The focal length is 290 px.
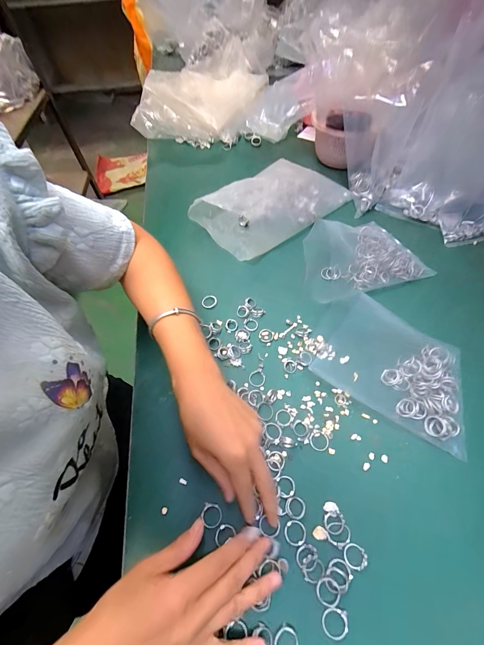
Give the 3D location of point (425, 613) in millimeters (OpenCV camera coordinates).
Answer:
(160, 254, 253)

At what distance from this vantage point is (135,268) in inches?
13.65

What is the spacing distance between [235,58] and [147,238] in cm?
97.4

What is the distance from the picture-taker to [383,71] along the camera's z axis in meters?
0.56

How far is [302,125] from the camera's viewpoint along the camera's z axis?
2.372 feet

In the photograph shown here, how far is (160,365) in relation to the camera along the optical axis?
0.39 m

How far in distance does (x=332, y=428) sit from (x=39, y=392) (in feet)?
0.97

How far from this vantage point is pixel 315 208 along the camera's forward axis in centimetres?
55.0

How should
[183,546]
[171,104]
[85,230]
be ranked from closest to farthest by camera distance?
[183,546]
[85,230]
[171,104]

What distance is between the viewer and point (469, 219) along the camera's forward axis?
499 mm

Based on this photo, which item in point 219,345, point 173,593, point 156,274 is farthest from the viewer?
point 219,345

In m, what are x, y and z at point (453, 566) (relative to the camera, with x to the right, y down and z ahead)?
(0.196, 0.227, 0.270)

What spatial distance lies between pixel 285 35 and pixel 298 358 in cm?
88.5

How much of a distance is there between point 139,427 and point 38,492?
0.489 ft

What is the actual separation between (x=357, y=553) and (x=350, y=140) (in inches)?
25.71

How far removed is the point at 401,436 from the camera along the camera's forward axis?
1.095 ft

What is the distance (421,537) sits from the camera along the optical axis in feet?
0.93

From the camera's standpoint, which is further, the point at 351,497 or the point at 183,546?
the point at 351,497

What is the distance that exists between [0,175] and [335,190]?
537 mm

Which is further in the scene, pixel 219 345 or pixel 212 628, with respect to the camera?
pixel 219 345

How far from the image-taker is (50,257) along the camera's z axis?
0.25 meters

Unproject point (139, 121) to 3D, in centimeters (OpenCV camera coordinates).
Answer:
(-25.8, -50.6, 73.3)
